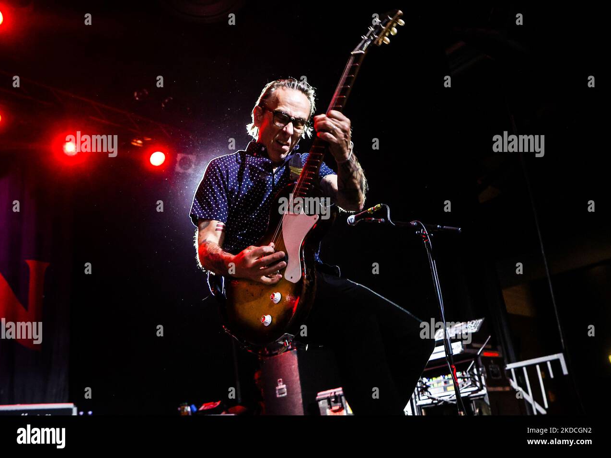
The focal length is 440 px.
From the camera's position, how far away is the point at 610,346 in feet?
17.0

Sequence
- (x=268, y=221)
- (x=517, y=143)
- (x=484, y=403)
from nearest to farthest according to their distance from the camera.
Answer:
(x=268, y=221), (x=484, y=403), (x=517, y=143)

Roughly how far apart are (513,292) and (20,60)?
20.9ft

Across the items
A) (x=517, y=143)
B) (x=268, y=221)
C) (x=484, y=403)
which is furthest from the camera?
(x=517, y=143)

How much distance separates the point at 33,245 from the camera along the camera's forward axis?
4781 millimetres

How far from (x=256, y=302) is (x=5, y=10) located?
10.9 feet

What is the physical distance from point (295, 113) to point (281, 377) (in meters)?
2.46

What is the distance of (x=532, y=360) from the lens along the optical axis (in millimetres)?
3527

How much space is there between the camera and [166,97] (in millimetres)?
3819

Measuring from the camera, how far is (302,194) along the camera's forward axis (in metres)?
2.05

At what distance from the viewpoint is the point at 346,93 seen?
2.15 meters

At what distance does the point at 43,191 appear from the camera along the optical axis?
4.92 meters

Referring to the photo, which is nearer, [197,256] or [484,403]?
[197,256]

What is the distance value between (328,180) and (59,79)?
318 centimetres

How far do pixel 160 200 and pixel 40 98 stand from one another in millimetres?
1818

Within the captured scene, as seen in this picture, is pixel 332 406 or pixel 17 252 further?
pixel 17 252

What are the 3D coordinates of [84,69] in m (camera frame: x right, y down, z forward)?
(-1.95, -1.41, 3.91)

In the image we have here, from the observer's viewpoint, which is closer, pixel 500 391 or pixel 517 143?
pixel 500 391

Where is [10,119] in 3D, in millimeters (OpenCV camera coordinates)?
(-2965, -1102, 4456)

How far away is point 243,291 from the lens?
1.98 m

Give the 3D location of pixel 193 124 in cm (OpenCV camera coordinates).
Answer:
(-96, -89, 378)

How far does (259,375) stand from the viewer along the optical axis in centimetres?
413

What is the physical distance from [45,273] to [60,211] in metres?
0.69
